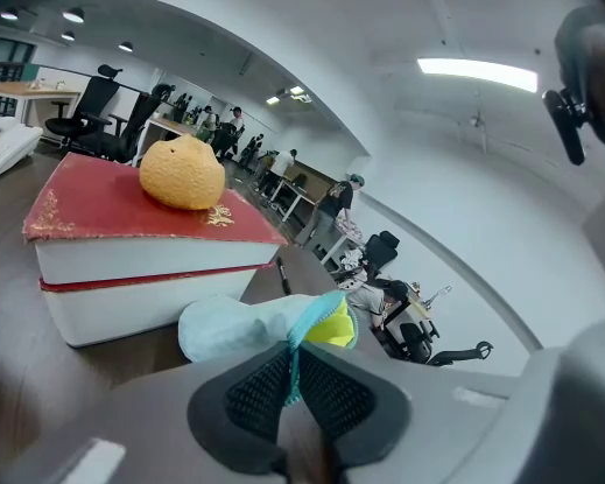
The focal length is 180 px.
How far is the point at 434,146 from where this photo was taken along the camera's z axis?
2321 mm

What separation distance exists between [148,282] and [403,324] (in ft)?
6.909

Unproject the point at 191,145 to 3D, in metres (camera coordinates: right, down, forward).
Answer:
(-0.115, -0.105, 0.154)

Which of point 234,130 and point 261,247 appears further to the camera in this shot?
point 234,130

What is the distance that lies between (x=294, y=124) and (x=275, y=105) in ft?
2.791

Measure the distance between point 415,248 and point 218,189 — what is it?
8.946 feet

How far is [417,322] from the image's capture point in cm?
178.9

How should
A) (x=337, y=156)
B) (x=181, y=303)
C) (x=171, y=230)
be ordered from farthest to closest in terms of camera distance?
(x=337, y=156) → (x=181, y=303) → (x=171, y=230)

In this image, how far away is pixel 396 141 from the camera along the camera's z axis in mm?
2827

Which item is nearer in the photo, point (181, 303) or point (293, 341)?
point (293, 341)

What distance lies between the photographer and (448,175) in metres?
2.101

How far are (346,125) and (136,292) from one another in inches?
129.46

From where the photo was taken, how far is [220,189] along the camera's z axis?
0.661ft

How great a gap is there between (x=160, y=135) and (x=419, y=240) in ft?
14.390

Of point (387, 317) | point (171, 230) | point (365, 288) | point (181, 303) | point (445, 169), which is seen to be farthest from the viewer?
point (445, 169)

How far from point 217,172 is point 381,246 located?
2.708m

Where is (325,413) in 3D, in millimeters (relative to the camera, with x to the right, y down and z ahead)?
(14, 92, 69)

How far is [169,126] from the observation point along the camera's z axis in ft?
5.878

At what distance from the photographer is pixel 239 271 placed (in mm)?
226

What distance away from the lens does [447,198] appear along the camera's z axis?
206.5 centimetres

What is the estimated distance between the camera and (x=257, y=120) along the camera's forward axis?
491.7cm

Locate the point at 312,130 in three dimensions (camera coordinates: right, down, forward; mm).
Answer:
(328, -3287, 4721)

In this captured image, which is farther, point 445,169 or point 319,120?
point 319,120
